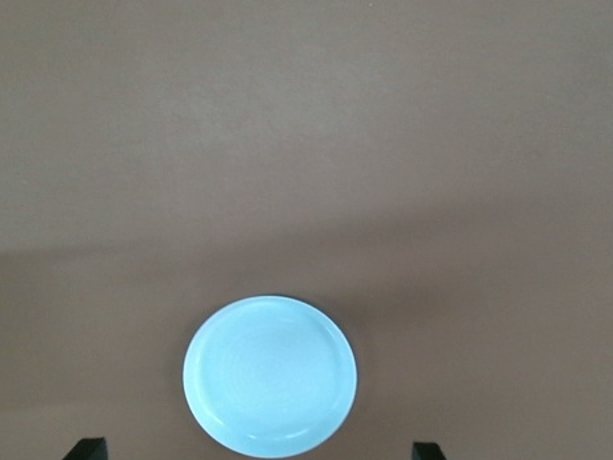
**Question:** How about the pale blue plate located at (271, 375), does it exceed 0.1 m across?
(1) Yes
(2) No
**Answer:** 1

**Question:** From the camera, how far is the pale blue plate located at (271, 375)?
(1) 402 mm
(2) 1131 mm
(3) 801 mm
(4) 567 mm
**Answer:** 4

